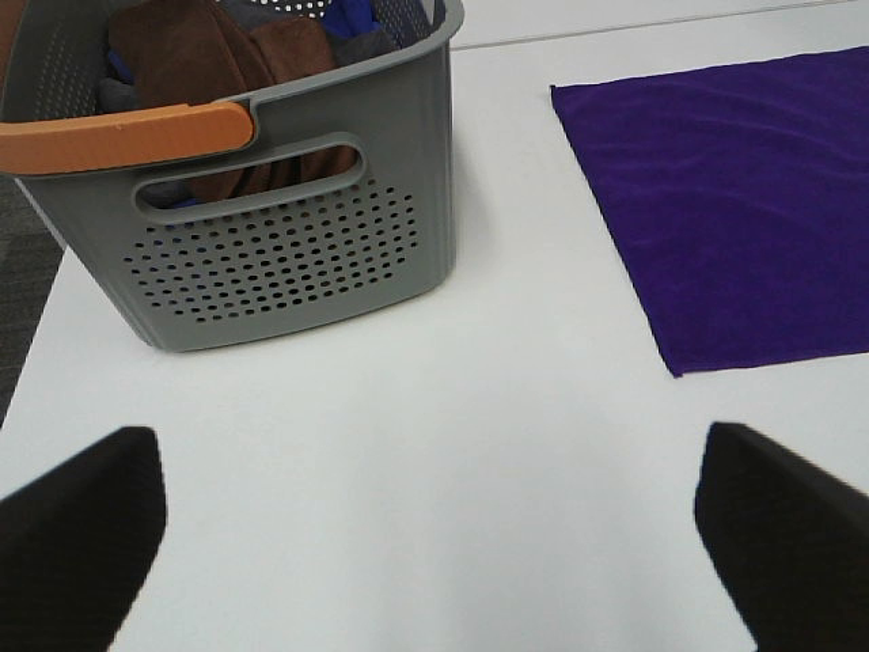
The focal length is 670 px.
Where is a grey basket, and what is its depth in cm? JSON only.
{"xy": [291, 258], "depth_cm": 40.8}
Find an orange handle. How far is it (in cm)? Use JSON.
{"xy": [167, 132], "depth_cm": 31.1}
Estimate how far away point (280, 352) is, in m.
0.457
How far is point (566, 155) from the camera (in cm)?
56.8
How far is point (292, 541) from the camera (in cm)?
37.0
